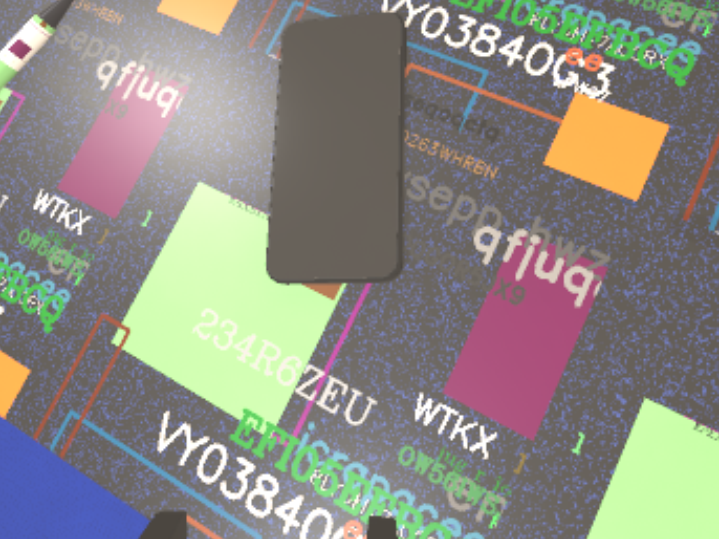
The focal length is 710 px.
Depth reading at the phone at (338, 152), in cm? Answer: 36.8 cm
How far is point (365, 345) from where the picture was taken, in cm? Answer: 35.7 cm
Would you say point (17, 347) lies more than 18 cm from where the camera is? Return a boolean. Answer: true
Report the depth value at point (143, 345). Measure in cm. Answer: 39.3 cm
